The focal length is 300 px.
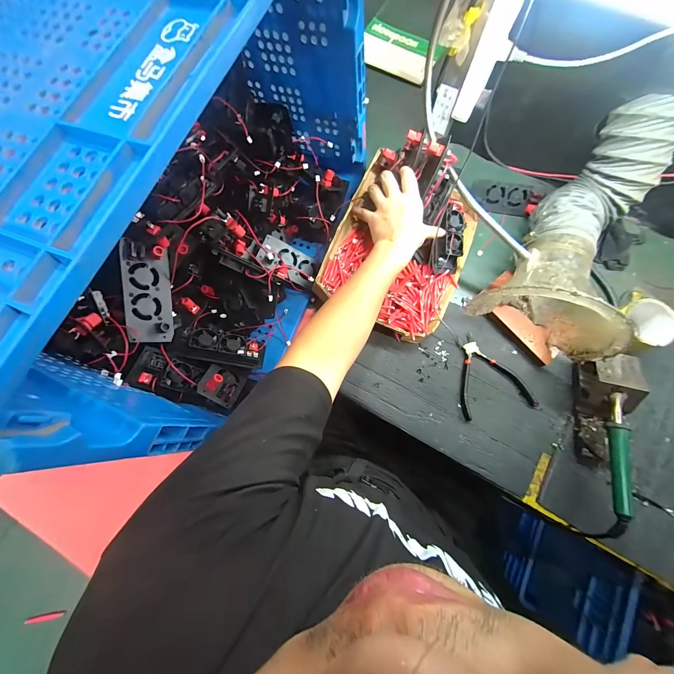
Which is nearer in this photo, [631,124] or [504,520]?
[631,124]

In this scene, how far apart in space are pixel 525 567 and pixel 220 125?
1258 mm

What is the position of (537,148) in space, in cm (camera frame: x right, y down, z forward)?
(39.5, -37.1, 59.3)

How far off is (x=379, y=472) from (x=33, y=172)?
0.580 meters

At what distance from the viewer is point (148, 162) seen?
0.636ft

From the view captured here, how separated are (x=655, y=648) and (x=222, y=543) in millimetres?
1028

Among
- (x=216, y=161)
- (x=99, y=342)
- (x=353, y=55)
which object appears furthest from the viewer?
(x=216, y=161)

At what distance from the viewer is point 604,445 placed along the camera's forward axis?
0.478 m

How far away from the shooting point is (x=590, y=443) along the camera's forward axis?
1.607ft

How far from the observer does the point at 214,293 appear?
0.518m

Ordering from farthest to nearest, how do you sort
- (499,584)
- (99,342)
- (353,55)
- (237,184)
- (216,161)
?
1. (499,584)
2. (237,184)
3. (216,161)
4. (353,55)
5. (99,342)

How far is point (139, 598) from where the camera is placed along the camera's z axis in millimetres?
155

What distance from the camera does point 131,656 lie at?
0.479 feet

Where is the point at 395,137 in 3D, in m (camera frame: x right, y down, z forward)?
(0.135, -0.467, 0.704)

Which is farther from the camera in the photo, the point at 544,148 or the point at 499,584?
the point at 499,584

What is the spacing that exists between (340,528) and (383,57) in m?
1.010

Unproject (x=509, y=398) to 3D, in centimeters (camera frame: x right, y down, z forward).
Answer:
(30.0, 10.7, 52.5)

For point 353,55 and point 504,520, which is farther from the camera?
point 504,520

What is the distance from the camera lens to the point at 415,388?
21.29 inches

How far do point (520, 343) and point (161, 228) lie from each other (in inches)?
23.86

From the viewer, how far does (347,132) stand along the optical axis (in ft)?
1.740

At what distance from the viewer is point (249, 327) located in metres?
0.497

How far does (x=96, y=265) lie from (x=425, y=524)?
57.7 cm
